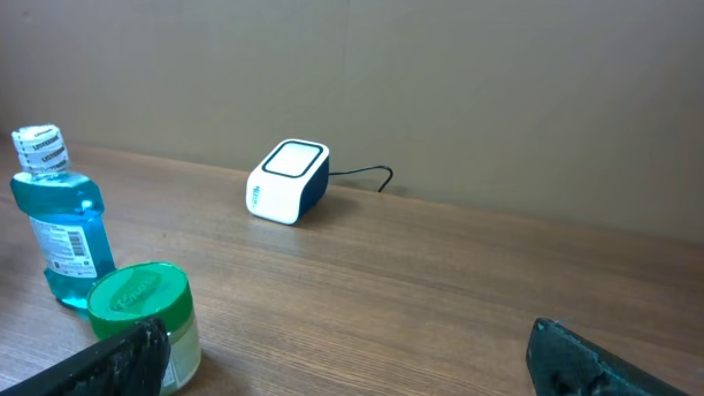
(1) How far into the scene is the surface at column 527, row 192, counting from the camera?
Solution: About 61 centimeters
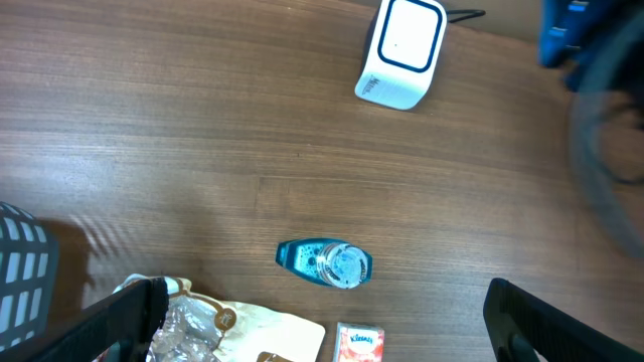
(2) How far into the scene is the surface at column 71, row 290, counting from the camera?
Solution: About 34 centimeters
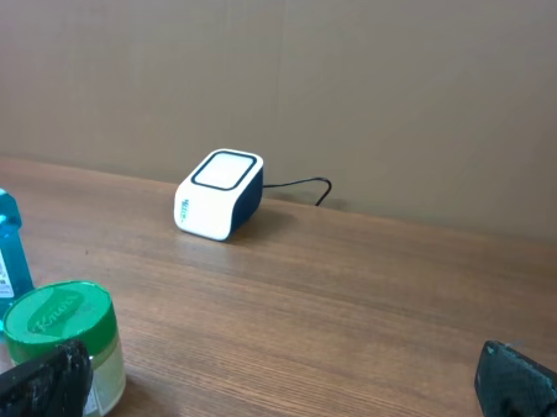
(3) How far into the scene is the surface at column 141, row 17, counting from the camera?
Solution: About 63 centimeters
